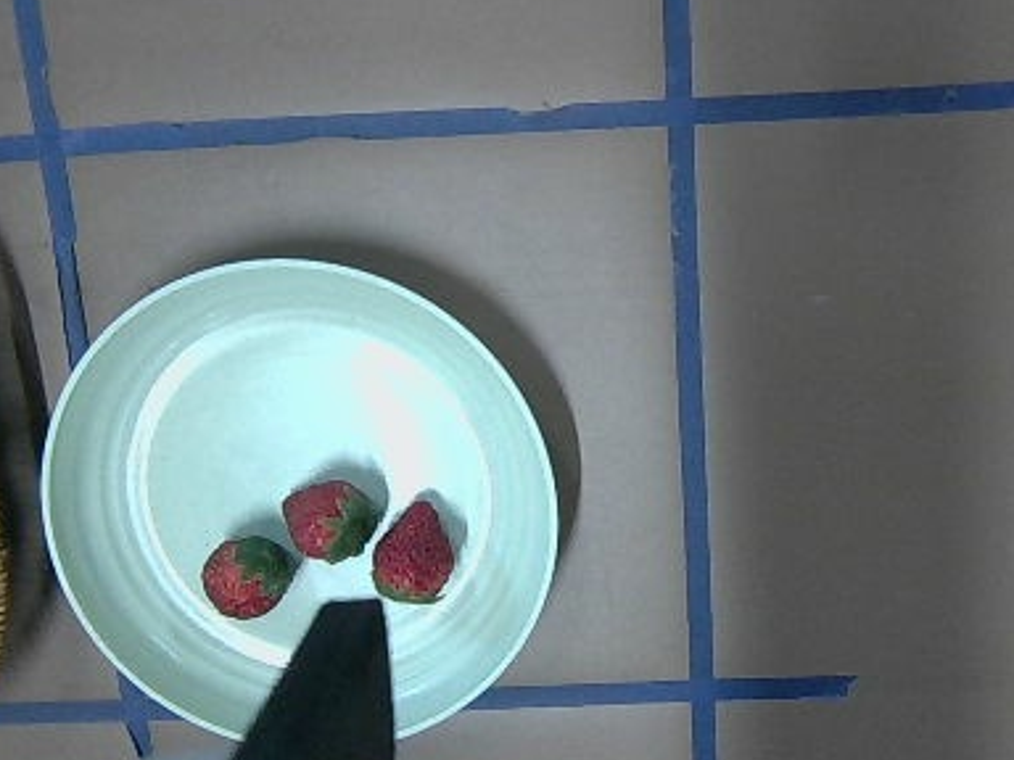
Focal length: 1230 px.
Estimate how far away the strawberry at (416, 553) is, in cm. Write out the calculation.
True size: about 3.6 cm
Edge pixels: (394, 598), (436, 513)
Size in pixels = sqrt((436 - 394)^2 + (598 - 513)^2) = 95 px
Depth = focal length * true size / size in pixels = 1230 * 3.6 / 95 = 46.6 cm
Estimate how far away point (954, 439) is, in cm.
48.5
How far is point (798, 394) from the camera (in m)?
0.48
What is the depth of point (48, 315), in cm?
48.0
